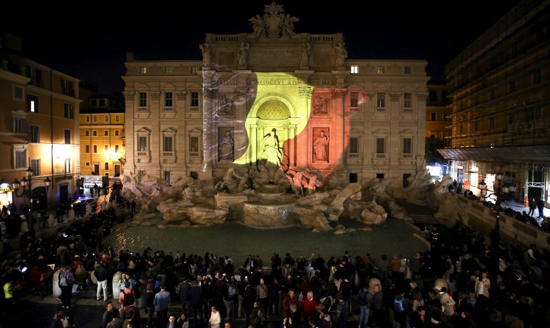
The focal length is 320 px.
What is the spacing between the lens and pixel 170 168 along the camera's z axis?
94.7ft

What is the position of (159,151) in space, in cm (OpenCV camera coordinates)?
(-1047, -110, 2889)

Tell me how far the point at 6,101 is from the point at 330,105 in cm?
2312

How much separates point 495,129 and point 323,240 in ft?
60.4

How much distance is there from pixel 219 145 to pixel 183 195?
21.8 ft

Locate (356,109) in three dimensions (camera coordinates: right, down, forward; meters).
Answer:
(7.16, -4.79, 28.11)

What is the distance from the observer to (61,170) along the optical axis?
25344 millimetres

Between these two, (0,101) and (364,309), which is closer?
(364,309)

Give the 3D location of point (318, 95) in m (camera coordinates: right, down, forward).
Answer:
(3.76, -6.02, 27.92)

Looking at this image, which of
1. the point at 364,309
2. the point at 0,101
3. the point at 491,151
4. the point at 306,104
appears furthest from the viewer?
the point at 306,104

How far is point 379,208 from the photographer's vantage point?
69.2ft

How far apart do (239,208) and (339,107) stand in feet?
42.6

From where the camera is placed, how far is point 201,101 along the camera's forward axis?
2844 cm

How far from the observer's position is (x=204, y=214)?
66.0 feet

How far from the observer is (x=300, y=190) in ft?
73.9

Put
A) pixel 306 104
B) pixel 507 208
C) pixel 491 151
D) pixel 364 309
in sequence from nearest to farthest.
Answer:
pixel 364 309 → pixel 507 208 → pixel 491 151 → pixel 306 104

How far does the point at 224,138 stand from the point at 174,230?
37.4 ft

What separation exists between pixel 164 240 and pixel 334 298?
460 inches

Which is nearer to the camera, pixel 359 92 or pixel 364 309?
pixel 364 309

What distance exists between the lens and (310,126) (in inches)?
1102

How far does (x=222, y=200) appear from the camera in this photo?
21.1 meters

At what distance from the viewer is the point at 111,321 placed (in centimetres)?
648

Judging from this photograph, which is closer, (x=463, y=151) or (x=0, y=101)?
(x=0, y=101)
